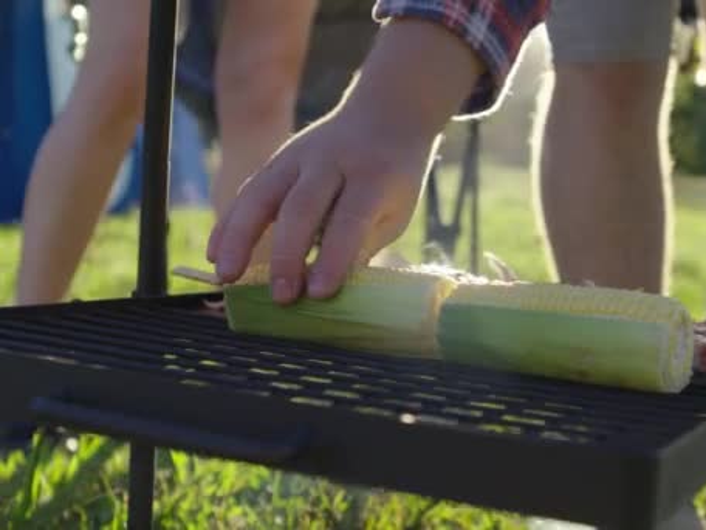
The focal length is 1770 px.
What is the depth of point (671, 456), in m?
0.580
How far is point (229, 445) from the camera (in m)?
0.613
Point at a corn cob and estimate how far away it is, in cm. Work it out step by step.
Position in the image: (488, 326)
Opposite edges: (228, 298), (692, 344)
Span in the image = sqrt((692 - 228)^2 + (344 - 298)^2) = 466 px
Real span ≈ 19.0 cm
Distance from the camera = focal length * real span / span in the image = 1770 * 19.0 / 466 = 72.2 cm
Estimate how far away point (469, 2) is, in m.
0.745
